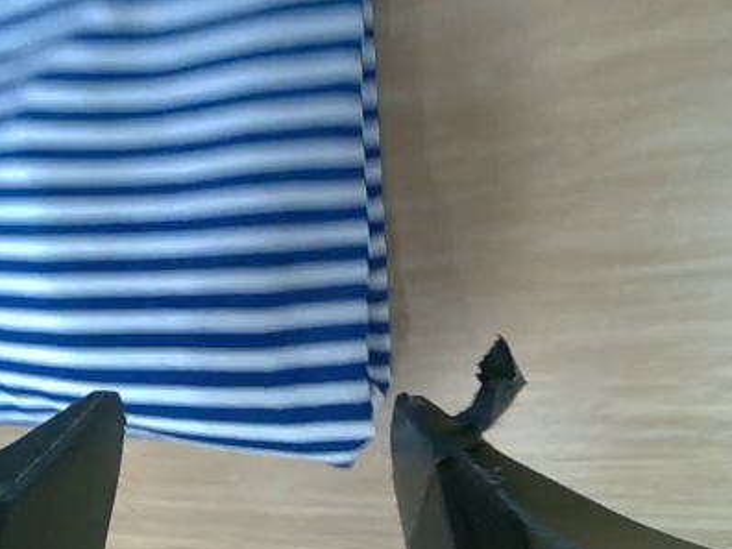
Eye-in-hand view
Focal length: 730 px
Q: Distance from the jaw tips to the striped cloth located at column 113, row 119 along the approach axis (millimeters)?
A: approx. 80 millimeters
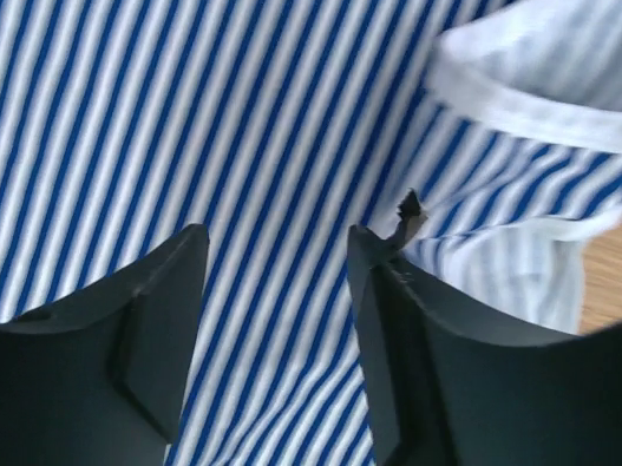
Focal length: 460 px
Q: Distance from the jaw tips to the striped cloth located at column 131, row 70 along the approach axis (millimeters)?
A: approx. 58 millimeters
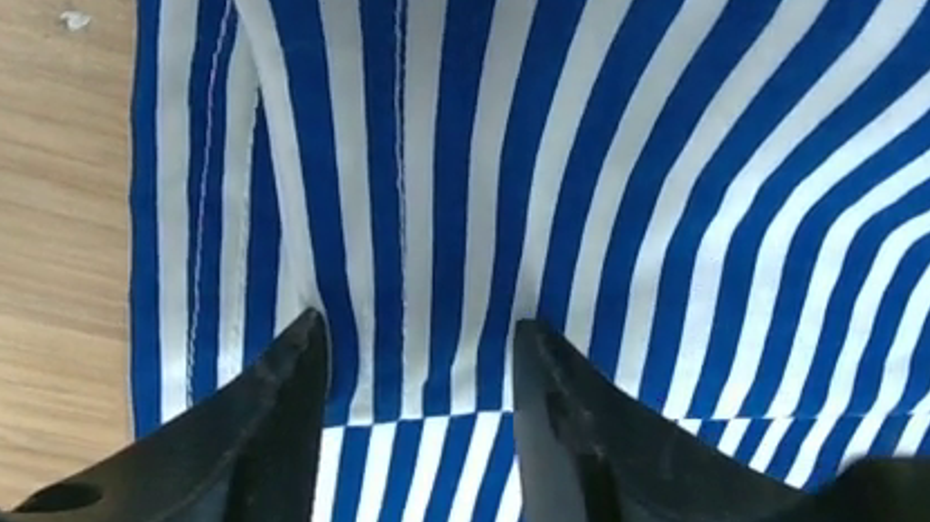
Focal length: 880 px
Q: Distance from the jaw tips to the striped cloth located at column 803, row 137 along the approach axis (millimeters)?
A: approx. 9 millimeters
